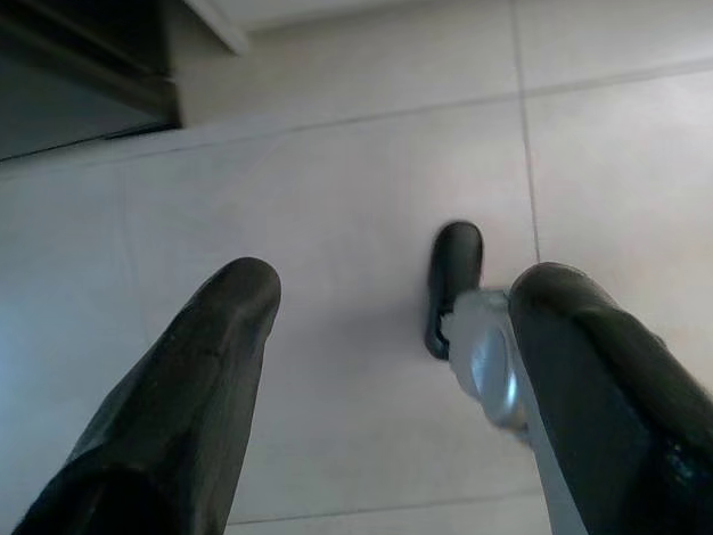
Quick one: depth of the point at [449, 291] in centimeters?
62.6
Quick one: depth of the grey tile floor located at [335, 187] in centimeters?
64.9
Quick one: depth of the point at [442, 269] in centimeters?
63.2
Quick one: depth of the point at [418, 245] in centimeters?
64.8
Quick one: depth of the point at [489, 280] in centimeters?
65.1
